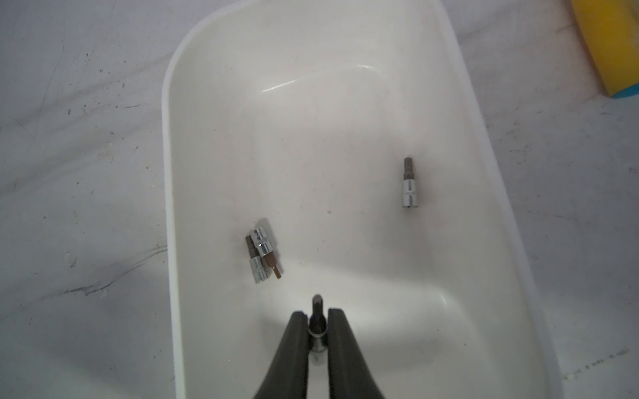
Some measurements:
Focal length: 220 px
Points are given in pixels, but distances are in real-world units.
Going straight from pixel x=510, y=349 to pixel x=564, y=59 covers 19.1 centimetres.
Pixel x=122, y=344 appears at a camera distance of 18.8 centimetres.
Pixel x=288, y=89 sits 18.9 centimetres from the camera.
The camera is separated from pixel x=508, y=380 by 10.1 centimetres.
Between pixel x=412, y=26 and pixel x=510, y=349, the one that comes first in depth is pixel x=510, y=349.
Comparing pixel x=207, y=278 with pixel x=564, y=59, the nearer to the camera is pixel x=207, y=278.
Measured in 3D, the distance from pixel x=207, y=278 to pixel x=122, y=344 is 13.0 centimetres.
